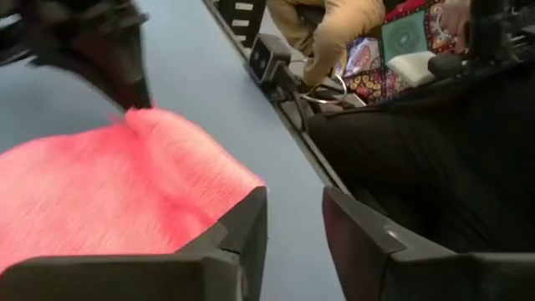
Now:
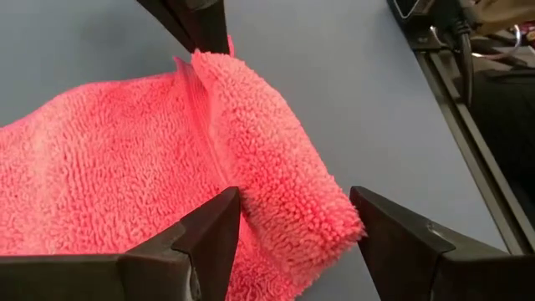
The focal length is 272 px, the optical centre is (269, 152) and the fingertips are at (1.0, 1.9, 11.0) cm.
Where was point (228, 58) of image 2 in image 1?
[160, 111]
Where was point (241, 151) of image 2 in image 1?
[187, 167]
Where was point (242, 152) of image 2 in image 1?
[188, 168]
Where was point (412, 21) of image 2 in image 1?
[264, 84]
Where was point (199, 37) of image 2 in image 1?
[133, 100]
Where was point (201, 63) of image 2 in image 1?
[137, 116]
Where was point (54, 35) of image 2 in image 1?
out of view
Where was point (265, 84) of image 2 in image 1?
[193, 125]
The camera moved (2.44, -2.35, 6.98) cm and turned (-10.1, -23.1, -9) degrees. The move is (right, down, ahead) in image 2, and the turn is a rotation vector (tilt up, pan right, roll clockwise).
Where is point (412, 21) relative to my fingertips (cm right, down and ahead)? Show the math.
Same point in image 1: (264, 84)
Lens distortion: small, but the point shifts too little to triangulate reliably
Depth ≈ 20.0 cm
Right of the camera ≈ 10.7 cm
Down from the camera ≈ -9.8 cm
Offset = (right, down, depth) - fingertips = (10.7, -9.8, 20.0) - (1.0, 1.9, 11.0) = (9.7, -11.7, 9.0) cm
Between the fingers? no
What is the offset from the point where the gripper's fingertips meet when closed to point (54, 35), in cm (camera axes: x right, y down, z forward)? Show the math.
Same point in image 1: out of view, so can't triangulate
Depth ≈ 21.3 cm
Right of the camera ≈ -17.1 cm
Down from the camera ≈ -9.3 cm
Offset = (right, down, depth) - fingertips = (-17.1, -9.3, 21.3) - (1.0, 1.9, 11.0) = (-18.1, -11.2, 10.3) cm
Between the fingers? no
